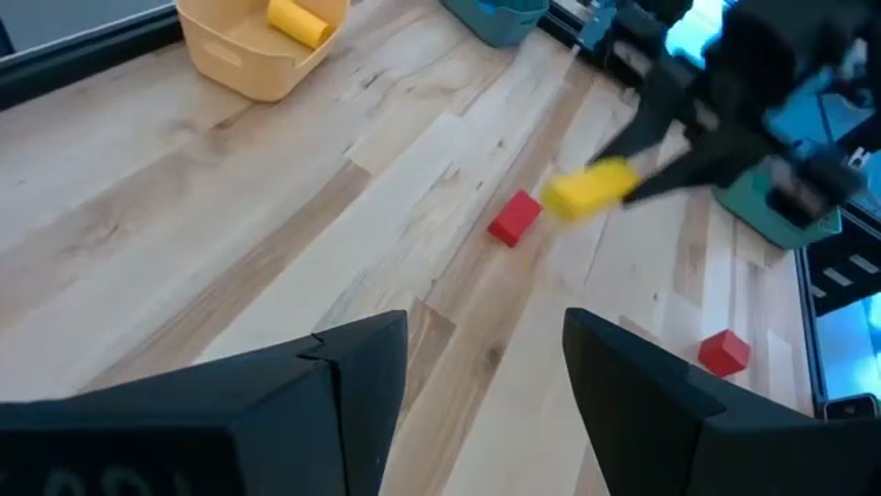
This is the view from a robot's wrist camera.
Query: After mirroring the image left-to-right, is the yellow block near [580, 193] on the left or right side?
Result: left
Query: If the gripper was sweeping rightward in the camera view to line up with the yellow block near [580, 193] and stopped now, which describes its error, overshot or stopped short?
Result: stopped short
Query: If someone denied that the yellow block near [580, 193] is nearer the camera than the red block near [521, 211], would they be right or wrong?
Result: wrong
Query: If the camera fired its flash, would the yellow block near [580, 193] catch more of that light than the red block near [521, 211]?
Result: yes
